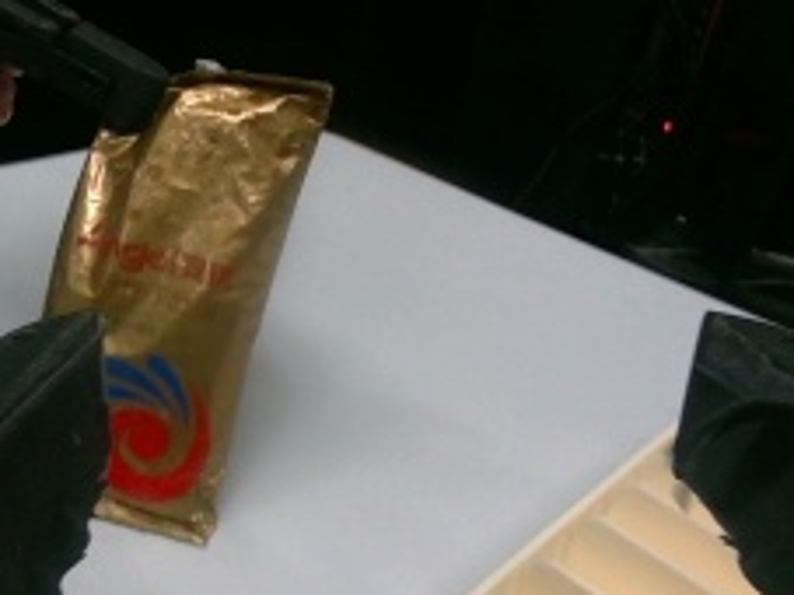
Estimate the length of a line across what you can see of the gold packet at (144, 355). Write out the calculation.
Actual span: about 18.2 cm
Edges: (101, 514), (222, 72)
Span in pixels = sqrt((222 - 101)^2 + (514 - 72)^2) = 458 px
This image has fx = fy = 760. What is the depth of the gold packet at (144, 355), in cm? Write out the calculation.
Depth = focal length * actual span / span in pixels = 760 * 18.2 / 458 = 30.2 cm
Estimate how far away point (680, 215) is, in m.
2.03
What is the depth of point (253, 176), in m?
0.29
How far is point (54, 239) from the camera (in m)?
0.51
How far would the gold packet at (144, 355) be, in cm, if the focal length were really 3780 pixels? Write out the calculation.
Depth = focal length * actual span / span in pixels = 3780 * 18.2 / 458 = 150.2 cm
